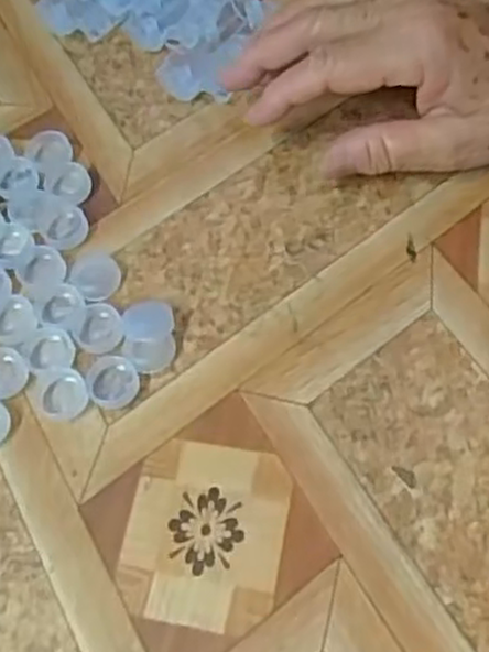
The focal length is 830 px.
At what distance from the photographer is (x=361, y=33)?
335 millimetres

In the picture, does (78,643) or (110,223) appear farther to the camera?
(110,223)

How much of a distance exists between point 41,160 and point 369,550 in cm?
23.3

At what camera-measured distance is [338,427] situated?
31.8 cm

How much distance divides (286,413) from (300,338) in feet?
0.10

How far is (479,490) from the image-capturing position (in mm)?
300

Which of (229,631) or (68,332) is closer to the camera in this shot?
(229,631)

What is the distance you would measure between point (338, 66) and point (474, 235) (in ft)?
0.30

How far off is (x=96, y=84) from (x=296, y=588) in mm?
266

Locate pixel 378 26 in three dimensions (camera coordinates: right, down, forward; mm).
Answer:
(55, -124, 330)

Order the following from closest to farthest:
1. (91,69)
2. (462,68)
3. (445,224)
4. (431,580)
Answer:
(431,580)
(462,68)
(445,224)
(91,69)

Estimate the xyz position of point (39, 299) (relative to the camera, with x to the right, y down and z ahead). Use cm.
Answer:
(-8.7, -1.2, 35.9)

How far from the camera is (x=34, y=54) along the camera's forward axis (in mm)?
436

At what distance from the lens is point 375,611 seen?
288mm

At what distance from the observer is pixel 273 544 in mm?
302

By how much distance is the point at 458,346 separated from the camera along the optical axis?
32.7cm

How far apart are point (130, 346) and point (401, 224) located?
12.6cm

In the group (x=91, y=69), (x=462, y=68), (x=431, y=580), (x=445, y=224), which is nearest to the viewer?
(x=431, y=580)

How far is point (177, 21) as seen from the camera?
417 mm

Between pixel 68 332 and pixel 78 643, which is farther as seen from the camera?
pixel 68 332

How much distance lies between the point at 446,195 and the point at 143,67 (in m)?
0.17

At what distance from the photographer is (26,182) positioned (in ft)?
1.28

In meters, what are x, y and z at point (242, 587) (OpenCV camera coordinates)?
(0.000, 0.090, 0.298)
